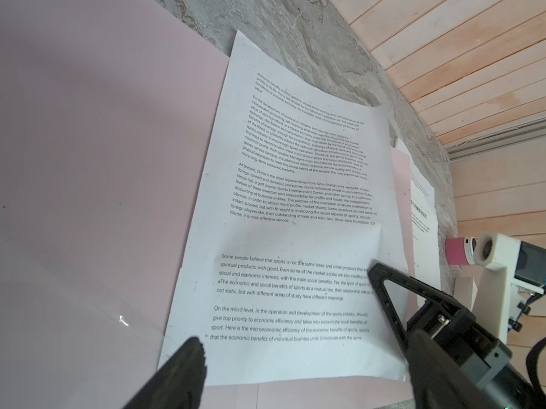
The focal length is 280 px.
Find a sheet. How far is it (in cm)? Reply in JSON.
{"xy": [296, 219], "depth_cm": 29.4}
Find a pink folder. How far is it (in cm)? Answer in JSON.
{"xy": [70, 83], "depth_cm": 18.0}
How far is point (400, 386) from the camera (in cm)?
41.0
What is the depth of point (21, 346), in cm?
14.4
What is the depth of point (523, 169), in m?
0.779
